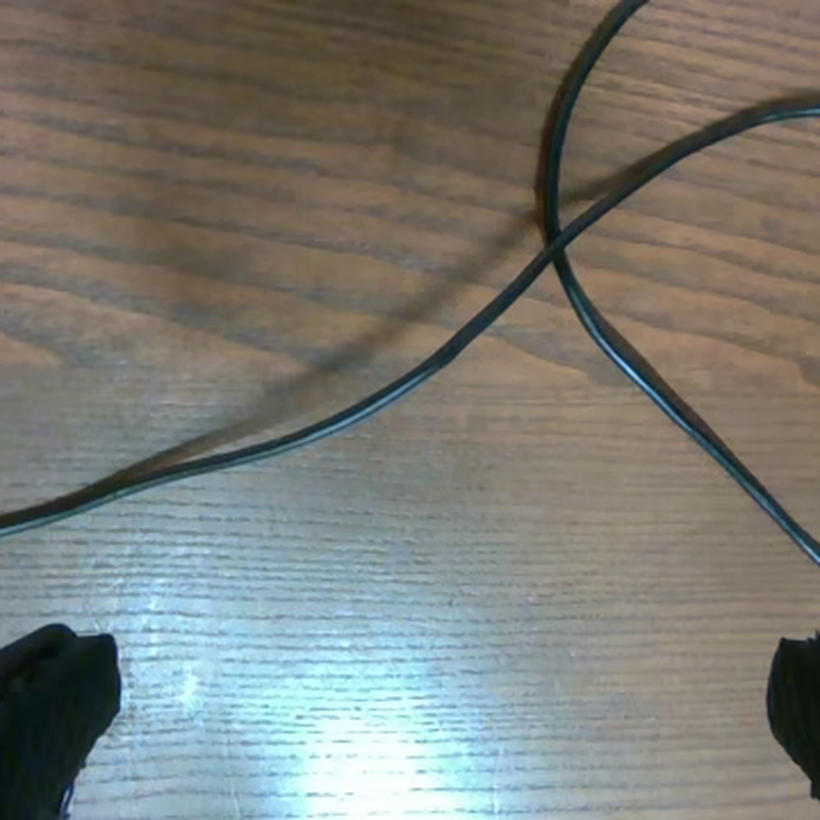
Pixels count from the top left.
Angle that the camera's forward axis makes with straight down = 12°
